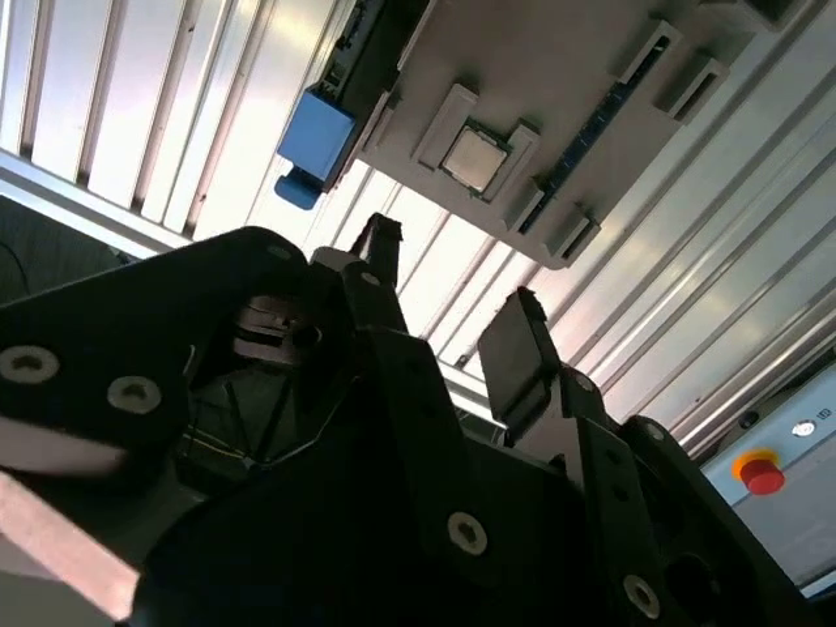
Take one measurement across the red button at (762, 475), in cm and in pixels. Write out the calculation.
Real size ≈ 2.7 cm
Edge pixels: (762, 460), (762, 494)
Size in the image = 494 - 460 = 34 px
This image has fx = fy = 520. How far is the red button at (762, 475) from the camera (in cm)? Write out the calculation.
Depth = focal length * real size / size in the image = 520 * 2.7 / 34 = 41.3 cm
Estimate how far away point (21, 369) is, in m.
0.063
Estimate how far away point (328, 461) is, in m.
0.076
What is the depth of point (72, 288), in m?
0.078
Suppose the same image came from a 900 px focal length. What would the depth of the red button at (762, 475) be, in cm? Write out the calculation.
Depth = focal length * real size / size in the image = 900 * 2.7 / 34 = 71.5 cm
